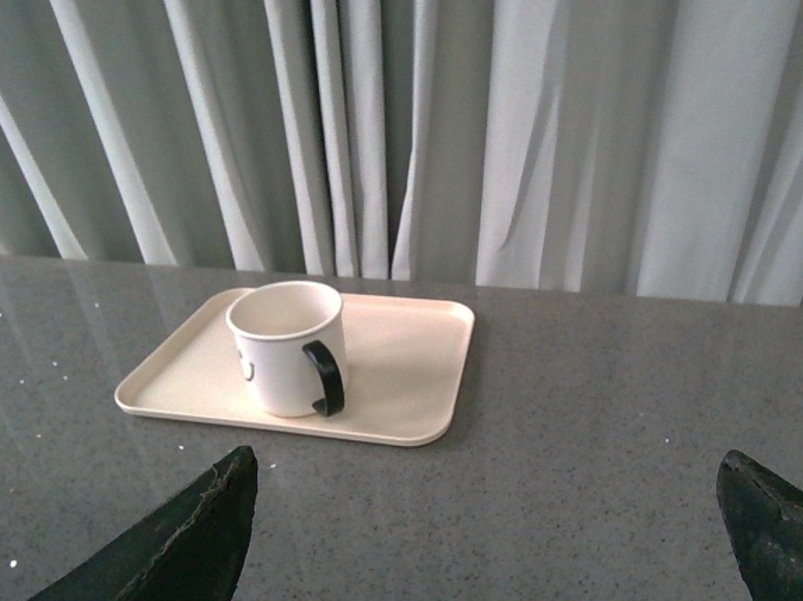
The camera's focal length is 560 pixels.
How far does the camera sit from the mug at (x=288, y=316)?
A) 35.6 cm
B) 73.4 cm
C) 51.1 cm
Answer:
C
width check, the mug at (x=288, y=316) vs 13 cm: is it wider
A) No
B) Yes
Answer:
A
